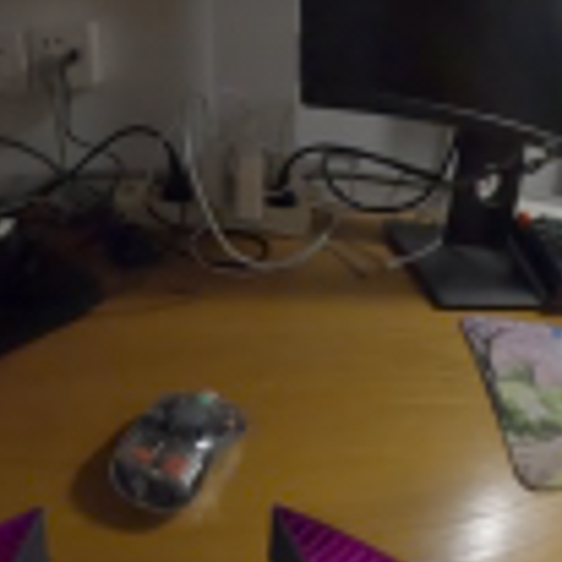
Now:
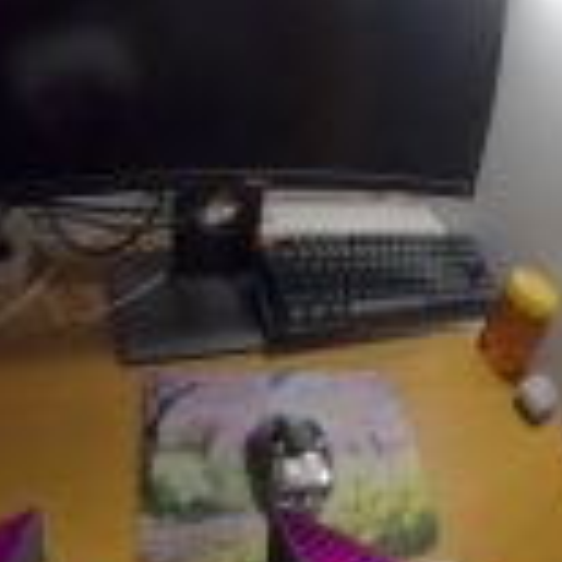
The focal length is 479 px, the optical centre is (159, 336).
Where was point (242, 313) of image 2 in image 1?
[512, 279]
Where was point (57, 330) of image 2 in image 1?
[360, 275]
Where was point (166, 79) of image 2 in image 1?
[500, 41]
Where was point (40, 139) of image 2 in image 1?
[414, 61]
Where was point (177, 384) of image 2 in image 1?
[489, 328]
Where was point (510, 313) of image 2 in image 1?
out of view
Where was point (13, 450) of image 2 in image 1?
[366, 371]
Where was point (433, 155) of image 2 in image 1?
out of view
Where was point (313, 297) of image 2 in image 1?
out of view
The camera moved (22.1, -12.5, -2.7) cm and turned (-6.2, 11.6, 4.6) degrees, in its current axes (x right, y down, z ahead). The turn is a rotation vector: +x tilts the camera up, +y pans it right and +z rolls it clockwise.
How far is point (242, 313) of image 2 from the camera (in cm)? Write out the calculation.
In image 1: (512, 279)
Lens distortion: too large to triangulate
Depth by eye ≈ 53.6 cm
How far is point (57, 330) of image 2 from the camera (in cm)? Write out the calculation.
In image 1: (360, 275)
Lens distortion: too large to triangulate
Depth by eye ≈ 52.4 cm
